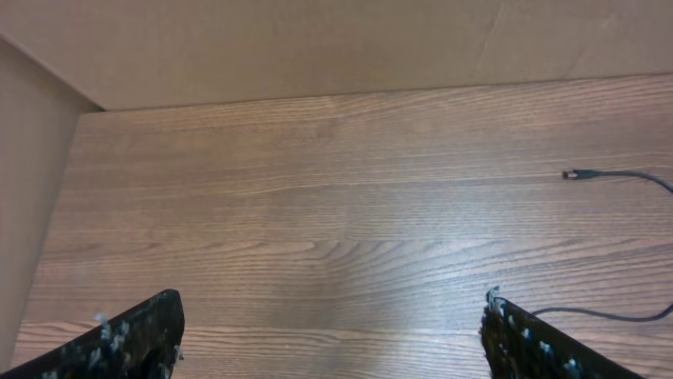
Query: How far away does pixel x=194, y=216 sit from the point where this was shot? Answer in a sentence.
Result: It's about 561 mm away.
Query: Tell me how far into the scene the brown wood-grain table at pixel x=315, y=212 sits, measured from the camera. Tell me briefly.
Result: Close to 535 mm.
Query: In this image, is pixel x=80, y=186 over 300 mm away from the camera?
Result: Yes.
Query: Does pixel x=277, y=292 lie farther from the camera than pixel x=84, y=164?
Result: No.
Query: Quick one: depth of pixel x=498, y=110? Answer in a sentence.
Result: It's roughly 546 mm from the lens.
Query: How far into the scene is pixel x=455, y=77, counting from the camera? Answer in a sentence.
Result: The camera is 548 mm from pixel x=455, y=77.
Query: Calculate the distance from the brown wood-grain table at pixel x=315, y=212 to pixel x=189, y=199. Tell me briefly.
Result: approx 218 mm
